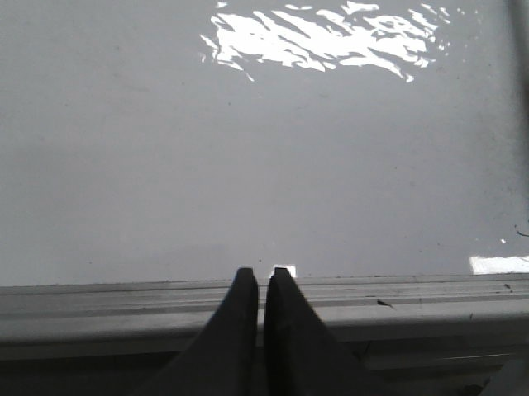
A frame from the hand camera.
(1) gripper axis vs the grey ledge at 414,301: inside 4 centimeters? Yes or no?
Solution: No.
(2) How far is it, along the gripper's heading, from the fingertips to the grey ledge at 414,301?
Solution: 0.059 meters.
